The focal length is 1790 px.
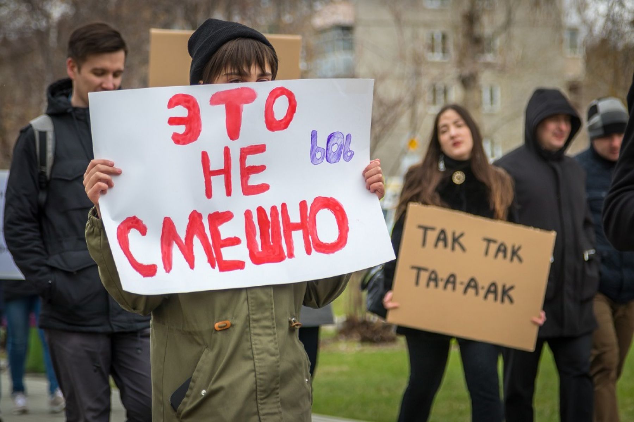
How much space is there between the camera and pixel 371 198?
5445mm

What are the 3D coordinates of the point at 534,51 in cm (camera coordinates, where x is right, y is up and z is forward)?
(608, 447, 5006)

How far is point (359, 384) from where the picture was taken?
17219 millimetres

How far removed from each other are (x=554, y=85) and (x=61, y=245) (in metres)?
58.6

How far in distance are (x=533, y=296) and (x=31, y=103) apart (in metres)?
21.3

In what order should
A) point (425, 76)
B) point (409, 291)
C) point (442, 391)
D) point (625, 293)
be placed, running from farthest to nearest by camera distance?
point (425, 76) > point (442, 391) > point (625, 293) > point (409, 291)

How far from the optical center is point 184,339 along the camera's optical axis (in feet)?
16.5

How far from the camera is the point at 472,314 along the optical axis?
9.47 metres

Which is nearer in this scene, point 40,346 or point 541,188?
point 541,188

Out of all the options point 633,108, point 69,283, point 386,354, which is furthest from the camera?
point 386,354

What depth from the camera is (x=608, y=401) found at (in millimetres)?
10867

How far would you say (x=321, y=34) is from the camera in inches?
1307

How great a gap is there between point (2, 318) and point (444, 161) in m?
12.2

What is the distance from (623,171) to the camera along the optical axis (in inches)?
175

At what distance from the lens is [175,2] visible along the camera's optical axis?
23406 millimetres

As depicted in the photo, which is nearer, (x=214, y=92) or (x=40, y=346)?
(x=214, y=92)

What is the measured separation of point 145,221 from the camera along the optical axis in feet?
16.7

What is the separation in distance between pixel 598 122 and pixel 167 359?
6994 millimetres

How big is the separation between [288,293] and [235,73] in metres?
0.66

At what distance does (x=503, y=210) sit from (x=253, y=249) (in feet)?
16.2

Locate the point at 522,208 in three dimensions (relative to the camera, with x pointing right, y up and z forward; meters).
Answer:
(1.21, 0.02, 10.49)

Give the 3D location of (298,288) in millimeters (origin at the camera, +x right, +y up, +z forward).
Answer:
(-54, -233, 5355)
